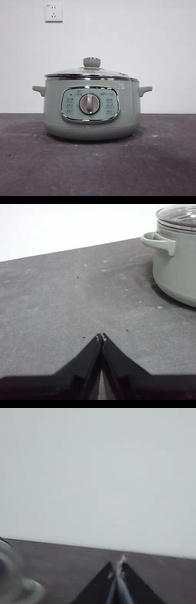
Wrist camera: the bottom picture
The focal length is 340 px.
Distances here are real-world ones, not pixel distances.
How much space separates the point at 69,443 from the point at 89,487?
0.112 m

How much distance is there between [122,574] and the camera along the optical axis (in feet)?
0.382

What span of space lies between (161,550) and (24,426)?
0.432 m

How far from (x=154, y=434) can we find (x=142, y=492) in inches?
5.26

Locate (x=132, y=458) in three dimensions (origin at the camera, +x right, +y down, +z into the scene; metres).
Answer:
(0.077, -0.108, 0.767)

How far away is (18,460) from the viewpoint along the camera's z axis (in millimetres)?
837

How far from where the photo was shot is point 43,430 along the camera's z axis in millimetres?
798

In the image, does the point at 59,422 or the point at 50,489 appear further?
the point at 50,489

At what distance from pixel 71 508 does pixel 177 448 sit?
29.0cm

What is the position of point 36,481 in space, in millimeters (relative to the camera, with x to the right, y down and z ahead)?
(-149, -59, 842)

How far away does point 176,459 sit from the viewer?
2.438 ft

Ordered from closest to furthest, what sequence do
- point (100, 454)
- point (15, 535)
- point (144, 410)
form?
point (144, 410) < point (100, 454) < point (15, 535)

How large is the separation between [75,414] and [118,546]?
328mm

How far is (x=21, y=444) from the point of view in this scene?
0.823m

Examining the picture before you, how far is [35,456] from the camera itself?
0.822m

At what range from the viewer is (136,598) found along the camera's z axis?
0.099 meters

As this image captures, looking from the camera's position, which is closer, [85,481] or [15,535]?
[85,481]

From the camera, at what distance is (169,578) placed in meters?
0.697

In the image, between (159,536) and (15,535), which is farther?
(15,535)

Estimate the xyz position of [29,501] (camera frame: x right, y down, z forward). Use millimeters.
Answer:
(-170, -11, 863)

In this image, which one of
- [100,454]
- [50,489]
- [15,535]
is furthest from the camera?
[15,535]

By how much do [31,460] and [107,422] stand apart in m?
0.207

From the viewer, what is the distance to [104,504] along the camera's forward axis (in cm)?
81.7
